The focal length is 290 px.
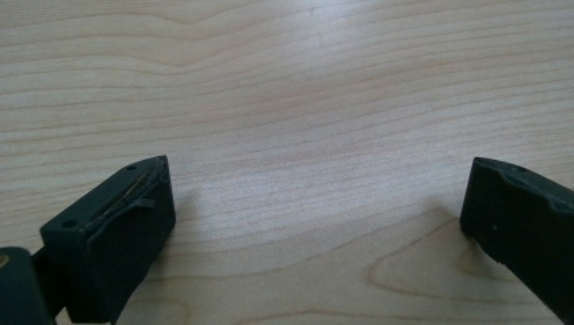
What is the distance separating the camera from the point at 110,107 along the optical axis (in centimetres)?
11.8

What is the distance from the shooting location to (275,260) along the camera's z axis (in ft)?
0.31

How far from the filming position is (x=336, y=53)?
0.420ft

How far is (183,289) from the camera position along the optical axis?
9.1 cm

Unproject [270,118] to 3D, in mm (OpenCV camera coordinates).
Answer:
(-6, -17, 115)

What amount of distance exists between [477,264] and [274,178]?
0.07 meters

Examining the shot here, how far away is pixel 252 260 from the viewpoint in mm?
94

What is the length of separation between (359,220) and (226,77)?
0.08 m

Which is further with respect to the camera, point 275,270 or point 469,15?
point 469,15

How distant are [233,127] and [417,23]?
98mm

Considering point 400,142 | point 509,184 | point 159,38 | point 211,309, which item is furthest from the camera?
point 159,38

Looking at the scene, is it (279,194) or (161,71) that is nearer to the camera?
(279,194)

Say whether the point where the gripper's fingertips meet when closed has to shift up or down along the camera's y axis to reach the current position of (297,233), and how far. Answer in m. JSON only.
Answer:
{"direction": "down", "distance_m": 0.017}

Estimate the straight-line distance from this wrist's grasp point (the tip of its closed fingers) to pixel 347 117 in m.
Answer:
0.03

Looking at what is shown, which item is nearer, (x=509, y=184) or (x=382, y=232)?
(x=509, y=184)

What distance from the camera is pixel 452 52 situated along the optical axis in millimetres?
128

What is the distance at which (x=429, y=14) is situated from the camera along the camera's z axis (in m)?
0.14

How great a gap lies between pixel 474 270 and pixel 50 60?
7.29 inches

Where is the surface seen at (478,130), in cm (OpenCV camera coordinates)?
(7.4, -1.2, 11.2)

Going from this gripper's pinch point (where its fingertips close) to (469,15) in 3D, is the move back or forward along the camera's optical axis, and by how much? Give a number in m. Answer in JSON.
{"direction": "forward", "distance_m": 0.023}

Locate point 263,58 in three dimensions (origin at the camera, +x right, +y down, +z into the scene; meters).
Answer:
(-0.010, -0.045, 0.127)

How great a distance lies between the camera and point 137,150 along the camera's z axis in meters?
0.11

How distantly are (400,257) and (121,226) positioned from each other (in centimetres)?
8.0

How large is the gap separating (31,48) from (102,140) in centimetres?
6.5

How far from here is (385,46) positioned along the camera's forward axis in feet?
0.42

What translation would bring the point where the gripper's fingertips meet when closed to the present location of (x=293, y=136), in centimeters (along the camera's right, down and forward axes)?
(-0.8, -1.6, -0.1)

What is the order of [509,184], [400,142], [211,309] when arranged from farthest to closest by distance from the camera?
1. [400,142]
2. [211,309]
3. [509,184]
